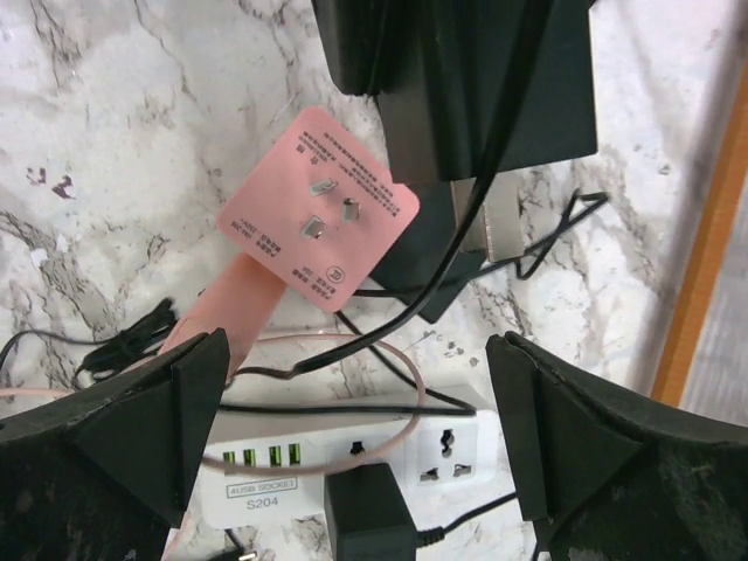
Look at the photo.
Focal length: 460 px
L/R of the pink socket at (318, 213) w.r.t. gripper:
left
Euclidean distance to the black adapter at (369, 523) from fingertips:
96 millimeters
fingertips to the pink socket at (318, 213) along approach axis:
52 millimeters
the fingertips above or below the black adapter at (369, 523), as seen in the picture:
above
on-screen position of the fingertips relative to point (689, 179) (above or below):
below
